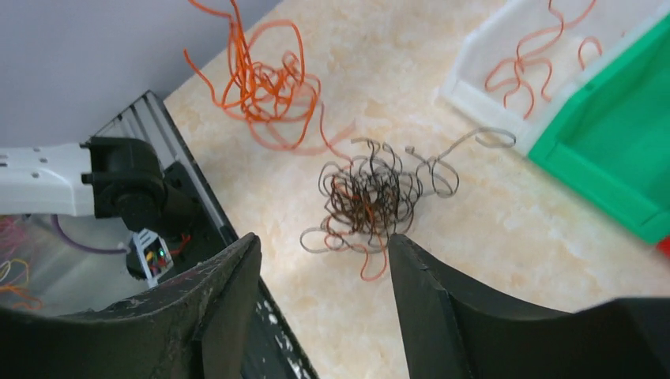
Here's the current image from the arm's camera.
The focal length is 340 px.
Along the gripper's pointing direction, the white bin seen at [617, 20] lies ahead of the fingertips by 27.1 centimetres.
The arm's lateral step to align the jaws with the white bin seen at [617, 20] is 29.0 centimetres to the right.
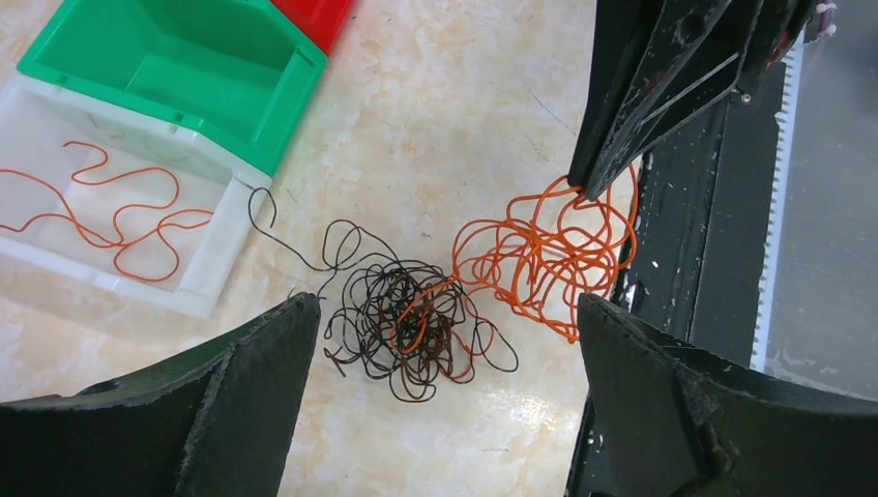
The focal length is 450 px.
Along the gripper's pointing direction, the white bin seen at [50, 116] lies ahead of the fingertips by 21.1 centimetres.
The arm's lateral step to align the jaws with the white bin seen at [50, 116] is 30.1 centimetres to the left.
